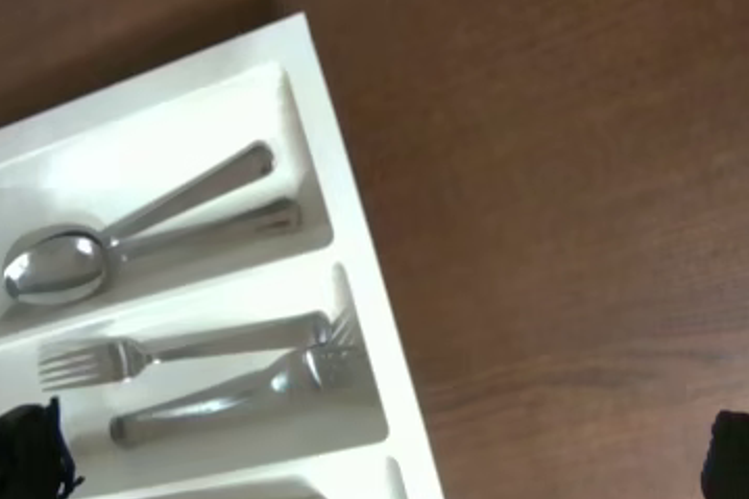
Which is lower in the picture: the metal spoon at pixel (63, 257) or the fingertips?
the fingertips
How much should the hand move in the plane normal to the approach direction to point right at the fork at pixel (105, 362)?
left by 174 mm and down by 201 mm
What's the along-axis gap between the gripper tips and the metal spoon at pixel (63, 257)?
approx. 289 mm
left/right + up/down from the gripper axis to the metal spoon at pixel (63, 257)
left by 197 mm and down by 137 mm
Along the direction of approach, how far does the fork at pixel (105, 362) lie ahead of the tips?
approx. 269 mm
